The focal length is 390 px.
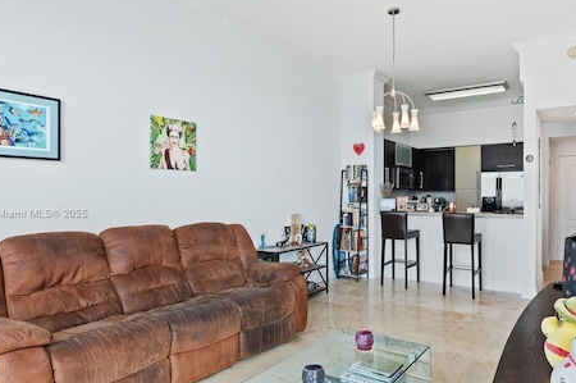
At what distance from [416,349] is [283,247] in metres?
2.32

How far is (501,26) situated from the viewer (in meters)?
3.94

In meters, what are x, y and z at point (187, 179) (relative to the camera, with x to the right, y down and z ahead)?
(-0.90, -0.10, 3.77)

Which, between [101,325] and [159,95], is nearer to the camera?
[101,325]

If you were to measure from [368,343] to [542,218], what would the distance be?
14.2 ft

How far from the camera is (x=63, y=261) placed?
2.64 metres

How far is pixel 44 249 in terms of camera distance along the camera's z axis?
2592mm

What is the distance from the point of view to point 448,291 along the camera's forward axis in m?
4.67

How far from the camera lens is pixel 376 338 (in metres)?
2.42

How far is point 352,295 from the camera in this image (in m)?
4.60

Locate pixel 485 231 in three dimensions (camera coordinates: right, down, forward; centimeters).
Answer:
(257, 51, 482)

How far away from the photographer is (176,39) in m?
3.73

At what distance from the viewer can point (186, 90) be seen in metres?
3.80

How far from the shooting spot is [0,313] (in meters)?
2.33

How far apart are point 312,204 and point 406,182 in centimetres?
261

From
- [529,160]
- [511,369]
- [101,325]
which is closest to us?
[511,369]

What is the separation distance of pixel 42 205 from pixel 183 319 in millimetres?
1287

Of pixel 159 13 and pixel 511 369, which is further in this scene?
pixel 159 13

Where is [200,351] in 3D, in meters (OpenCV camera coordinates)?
(-0.54, 1.02, 2.52)

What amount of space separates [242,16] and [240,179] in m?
1.62

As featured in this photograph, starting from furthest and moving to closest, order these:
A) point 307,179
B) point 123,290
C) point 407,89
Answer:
point 407,89, point 307,179, point 123,290

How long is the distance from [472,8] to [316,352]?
11.0 feet

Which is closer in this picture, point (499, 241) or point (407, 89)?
point (499, 241)
